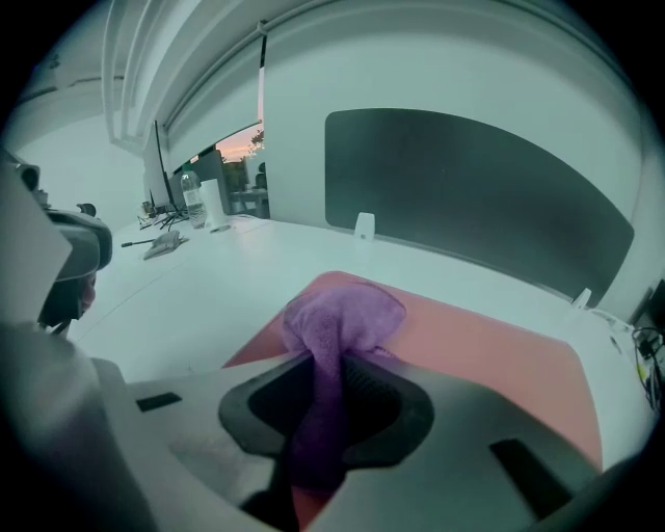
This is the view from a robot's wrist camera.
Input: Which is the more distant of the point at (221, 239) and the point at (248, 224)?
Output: the point at (248, 224)
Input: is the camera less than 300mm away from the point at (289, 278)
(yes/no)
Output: yes
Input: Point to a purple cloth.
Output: (339, 322)
